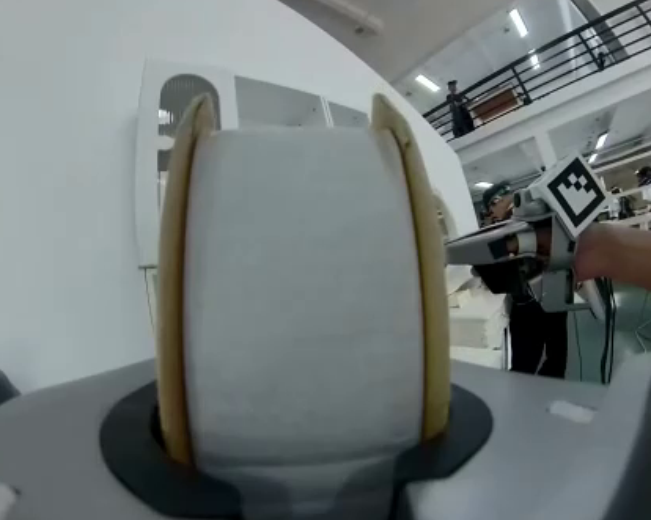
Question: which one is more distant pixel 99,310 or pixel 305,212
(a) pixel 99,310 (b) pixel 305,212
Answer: a

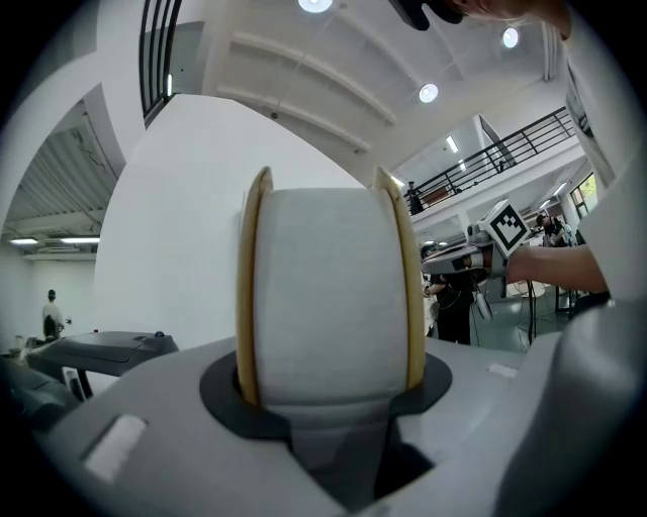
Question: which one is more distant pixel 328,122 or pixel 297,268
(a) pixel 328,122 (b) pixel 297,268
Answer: a

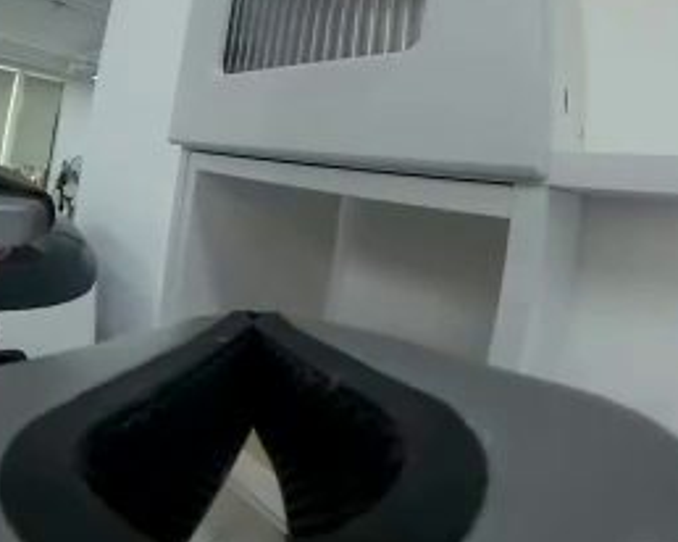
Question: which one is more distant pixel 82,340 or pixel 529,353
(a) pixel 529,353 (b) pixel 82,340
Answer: b

